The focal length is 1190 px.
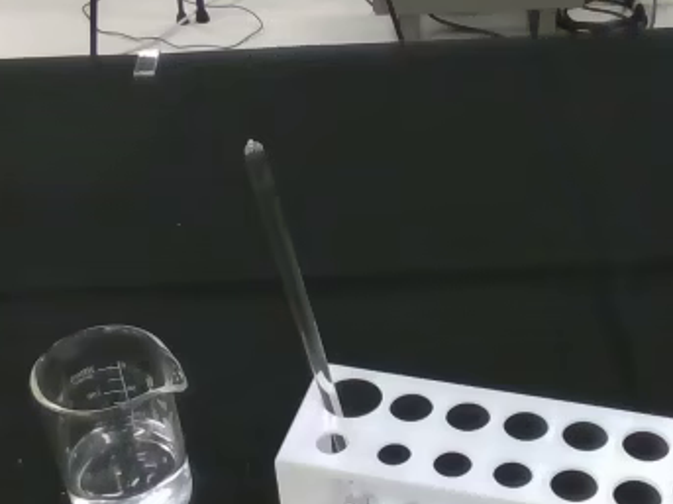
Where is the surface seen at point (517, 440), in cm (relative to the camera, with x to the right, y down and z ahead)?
(8.6, 9.0, 56.0)

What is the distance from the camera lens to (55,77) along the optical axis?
105.7 centimetres

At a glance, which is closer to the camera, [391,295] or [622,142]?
[391,295]

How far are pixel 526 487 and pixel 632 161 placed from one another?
1.418 ft

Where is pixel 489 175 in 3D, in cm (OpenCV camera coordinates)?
(11.5, -5.8, 90.0)

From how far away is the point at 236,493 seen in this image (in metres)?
0.66

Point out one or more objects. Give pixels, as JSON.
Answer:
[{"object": "small beaker", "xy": [116, 432]}, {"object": "glass rod", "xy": [291, 293]}]

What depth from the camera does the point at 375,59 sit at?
1.05 meters

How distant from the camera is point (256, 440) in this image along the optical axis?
2.273 ft

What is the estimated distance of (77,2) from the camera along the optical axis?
9.436 ft

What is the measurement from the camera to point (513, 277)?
799 millimetres

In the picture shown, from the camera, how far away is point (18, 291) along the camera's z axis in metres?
0.82

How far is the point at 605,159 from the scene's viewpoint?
35.75 inches

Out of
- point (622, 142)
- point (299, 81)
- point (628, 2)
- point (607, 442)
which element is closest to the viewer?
point (607, 442)

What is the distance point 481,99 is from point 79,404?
476 millimetres

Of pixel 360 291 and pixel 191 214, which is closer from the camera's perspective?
pixel 360 291

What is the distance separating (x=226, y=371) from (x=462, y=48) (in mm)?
446

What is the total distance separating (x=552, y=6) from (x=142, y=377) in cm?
207.7
